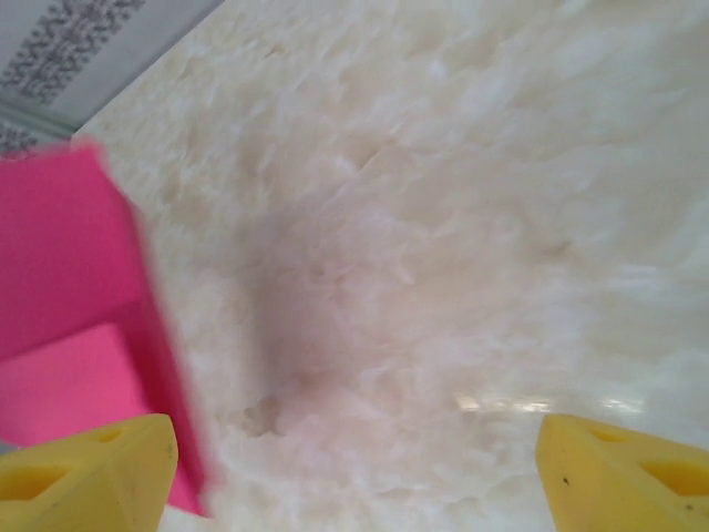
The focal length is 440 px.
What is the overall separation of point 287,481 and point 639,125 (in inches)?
10.81

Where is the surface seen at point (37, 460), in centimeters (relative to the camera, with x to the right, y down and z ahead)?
(-5.2, 3.1, 7.1)

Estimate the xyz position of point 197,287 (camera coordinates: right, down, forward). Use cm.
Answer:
(-13.7, 1.5, 37.9)

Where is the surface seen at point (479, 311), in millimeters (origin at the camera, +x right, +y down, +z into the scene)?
(63, 21, 221)

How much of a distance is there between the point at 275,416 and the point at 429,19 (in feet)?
0.920

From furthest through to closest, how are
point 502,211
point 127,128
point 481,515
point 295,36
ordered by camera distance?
point 127,128 → point 295,36 → point 502,211 → point 481,515

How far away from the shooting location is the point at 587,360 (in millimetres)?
187

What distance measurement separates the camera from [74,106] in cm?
67.8

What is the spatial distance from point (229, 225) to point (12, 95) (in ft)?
1.794

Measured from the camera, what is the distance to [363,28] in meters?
0.316

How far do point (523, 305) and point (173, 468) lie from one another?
0.552 ft

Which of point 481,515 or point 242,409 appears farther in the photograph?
point 242,409

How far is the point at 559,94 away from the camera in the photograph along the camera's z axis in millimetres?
218

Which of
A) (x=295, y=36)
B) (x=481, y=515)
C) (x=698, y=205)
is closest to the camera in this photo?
(x=698, y=205)

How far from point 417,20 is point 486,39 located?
60 millimetres

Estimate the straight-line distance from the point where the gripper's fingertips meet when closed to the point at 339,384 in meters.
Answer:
0.176

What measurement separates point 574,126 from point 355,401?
0.187 metres

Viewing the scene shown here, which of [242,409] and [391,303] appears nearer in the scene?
[391,303]

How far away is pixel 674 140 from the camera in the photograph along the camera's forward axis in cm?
18.4

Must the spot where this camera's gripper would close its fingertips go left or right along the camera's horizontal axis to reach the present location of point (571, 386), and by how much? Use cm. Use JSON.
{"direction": "right", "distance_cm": 9.4}

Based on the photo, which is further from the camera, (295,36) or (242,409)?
(295,36)

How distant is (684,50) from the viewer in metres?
0.189

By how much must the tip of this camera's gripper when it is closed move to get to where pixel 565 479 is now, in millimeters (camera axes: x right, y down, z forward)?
(39, 4, -11)

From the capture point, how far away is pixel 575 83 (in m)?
0.214

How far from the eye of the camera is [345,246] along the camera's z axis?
285 mm

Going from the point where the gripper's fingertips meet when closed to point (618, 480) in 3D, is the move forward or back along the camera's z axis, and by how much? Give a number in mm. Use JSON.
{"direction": "back", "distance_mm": 27}

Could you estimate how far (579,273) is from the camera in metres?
0.196
